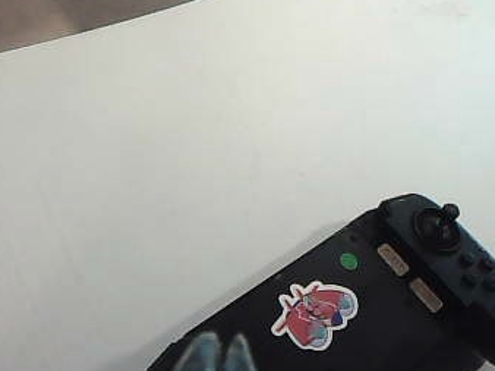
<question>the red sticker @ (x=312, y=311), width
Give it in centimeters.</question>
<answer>About 3.4 cm.</answer>
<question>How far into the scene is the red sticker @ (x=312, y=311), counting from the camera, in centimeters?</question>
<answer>Close to 33.6 cm.</answer>
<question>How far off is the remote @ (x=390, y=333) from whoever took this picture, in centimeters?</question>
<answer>Close to 34.4 cm.</answer>
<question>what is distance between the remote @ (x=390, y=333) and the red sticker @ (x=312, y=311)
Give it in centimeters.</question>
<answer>About 4.3 cm apart.</answer>
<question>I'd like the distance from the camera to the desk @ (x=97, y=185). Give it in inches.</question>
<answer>About 14.6 in.</answer>
